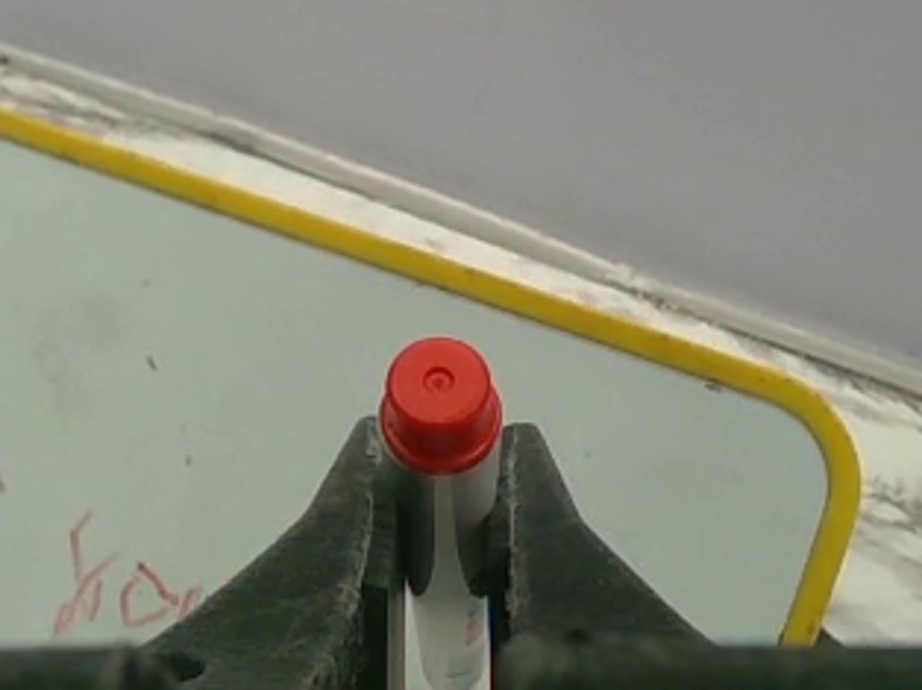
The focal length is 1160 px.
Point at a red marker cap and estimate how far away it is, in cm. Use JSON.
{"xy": [438, 418], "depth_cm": 10.8}
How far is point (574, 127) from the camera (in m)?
0.65
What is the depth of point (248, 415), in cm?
22.1
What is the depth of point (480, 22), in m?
0.64
